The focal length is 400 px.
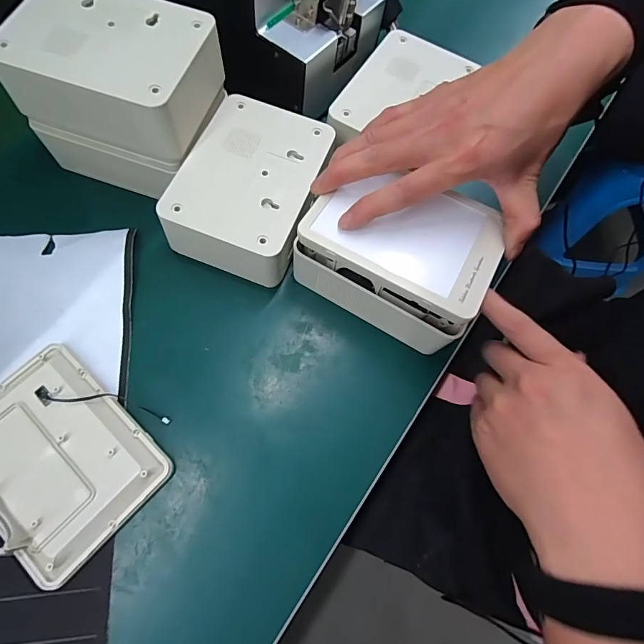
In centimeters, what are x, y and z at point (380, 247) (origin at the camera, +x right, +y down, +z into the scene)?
(4.3, -5.6, 30.2)

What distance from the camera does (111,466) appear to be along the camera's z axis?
268 millimetres

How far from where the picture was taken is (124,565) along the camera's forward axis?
0.264m

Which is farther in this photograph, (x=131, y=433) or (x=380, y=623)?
(x=380, y=623)

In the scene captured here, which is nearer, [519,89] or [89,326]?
[519,89]

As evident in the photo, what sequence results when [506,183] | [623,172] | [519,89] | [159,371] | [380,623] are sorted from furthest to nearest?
[380,623] → [623,172] → [159,371] → [506,183] → [519,89]

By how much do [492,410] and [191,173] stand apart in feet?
0.891

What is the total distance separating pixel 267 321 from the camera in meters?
0.332

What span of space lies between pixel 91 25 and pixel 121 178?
0.113 m

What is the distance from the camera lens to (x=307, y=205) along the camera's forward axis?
31.1 centimetres

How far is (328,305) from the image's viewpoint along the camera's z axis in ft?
1.128

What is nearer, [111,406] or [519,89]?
[519,89]

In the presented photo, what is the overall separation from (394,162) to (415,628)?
1084mm

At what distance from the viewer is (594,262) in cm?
108.5

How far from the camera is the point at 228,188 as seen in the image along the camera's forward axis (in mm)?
312

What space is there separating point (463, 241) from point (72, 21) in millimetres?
329

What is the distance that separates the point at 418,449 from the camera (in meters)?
0.414

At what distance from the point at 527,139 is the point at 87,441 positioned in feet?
1.140

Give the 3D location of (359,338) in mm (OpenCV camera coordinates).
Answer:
(30, 13, 336)

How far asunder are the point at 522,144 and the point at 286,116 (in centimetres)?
18.9

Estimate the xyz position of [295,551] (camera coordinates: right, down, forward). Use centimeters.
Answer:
(-1.9, 15.7, 28.2)

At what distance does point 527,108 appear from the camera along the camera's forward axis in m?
0.246

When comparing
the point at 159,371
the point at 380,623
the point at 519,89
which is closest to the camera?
the point at 519,89
